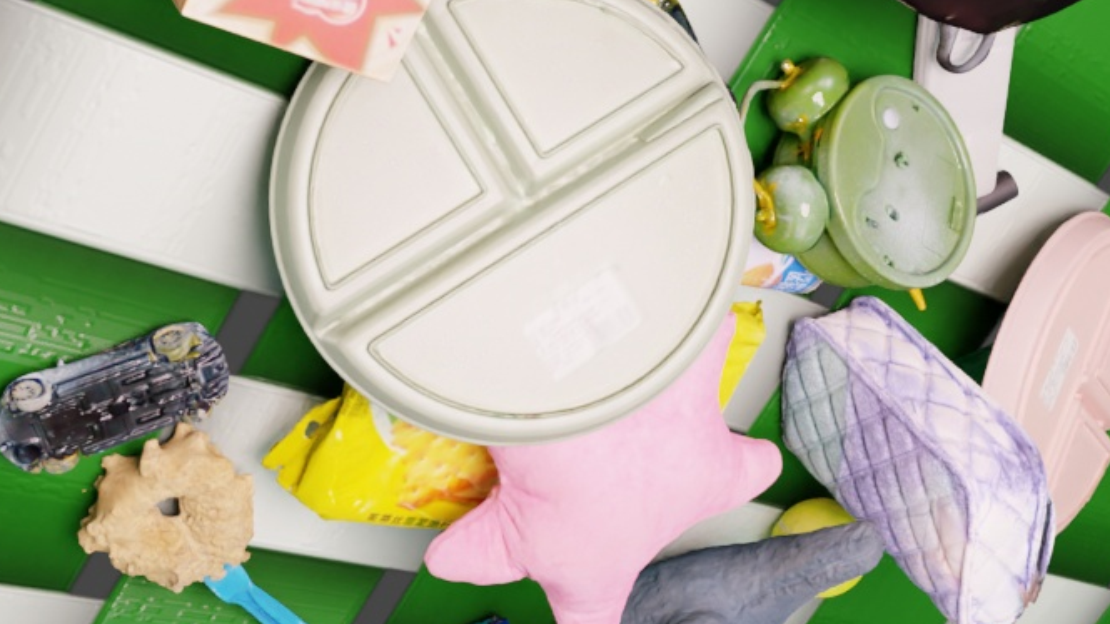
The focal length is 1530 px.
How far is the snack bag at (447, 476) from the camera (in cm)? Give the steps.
Edges: (262, 460), (757, 352)
Actual size ≈ 27.0 cm
Apparent size = √((757 - 262)² + (460 - 352)²) = 507 px
Distance from the camera = focal length × actual size / apparent size = 1530 × 27.0 / 507 = 81.5 cm
